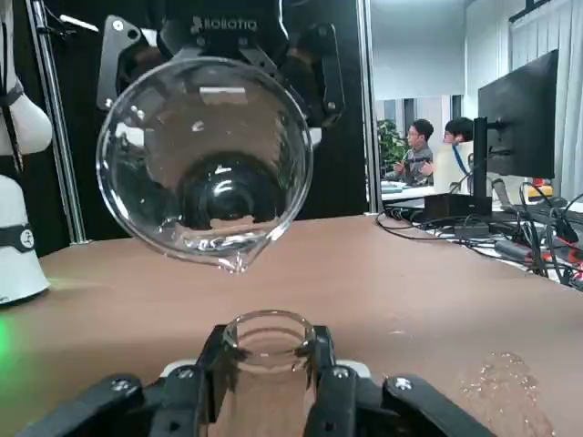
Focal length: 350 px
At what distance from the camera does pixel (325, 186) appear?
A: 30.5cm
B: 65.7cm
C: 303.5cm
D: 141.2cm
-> D
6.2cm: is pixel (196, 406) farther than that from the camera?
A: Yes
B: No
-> A
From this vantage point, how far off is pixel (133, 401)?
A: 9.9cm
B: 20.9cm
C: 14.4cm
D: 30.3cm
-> A
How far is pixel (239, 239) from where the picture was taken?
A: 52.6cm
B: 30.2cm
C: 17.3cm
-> C
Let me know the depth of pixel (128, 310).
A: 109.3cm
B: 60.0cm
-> B
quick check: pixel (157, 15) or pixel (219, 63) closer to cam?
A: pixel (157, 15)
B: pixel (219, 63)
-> B
